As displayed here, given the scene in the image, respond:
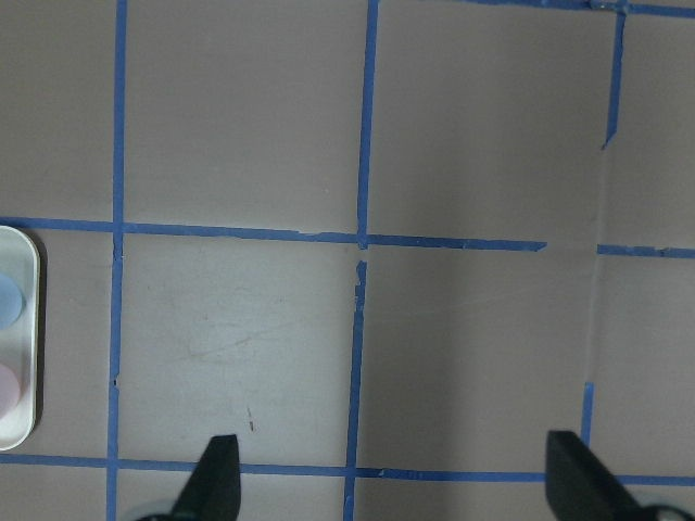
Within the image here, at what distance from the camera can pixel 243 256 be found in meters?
0.50

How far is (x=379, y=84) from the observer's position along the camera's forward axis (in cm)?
49.2

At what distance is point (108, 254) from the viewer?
495 mm

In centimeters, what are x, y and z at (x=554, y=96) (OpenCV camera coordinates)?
(20.0, -16.2, 49.7)

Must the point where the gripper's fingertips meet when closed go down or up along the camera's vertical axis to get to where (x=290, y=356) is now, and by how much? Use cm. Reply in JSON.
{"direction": "down", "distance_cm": 3.9}

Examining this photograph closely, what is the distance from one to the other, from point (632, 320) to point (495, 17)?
0.34m

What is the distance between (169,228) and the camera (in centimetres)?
49.5

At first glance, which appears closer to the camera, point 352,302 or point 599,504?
point 599,504

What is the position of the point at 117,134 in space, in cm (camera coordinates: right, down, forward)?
(-22.8, -12.2, 48.8)

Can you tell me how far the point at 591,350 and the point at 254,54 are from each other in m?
0.45

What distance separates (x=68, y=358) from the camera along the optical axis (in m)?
0.50

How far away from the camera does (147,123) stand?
0.49 meters

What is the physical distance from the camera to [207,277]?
0.50 m

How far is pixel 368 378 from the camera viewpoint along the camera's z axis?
0.51m

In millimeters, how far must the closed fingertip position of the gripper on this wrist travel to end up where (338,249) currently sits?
349

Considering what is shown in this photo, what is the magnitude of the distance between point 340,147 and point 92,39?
0.26m

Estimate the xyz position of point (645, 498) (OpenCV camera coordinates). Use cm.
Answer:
(31.1, 25.3, 52.9)

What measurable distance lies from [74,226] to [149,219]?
2.89 inches

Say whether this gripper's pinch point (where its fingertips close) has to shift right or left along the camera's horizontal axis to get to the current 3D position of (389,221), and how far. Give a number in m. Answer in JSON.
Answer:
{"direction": "right", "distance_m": 0.025}

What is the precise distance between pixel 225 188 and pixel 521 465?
41.5 centimetres

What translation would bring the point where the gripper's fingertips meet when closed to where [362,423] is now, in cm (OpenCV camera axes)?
(-0.2, 11.0, 35.4)

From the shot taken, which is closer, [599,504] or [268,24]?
[599,504]

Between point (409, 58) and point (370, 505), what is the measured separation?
1.491 feet

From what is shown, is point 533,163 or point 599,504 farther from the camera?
point 533,163

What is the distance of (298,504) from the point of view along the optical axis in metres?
0.52
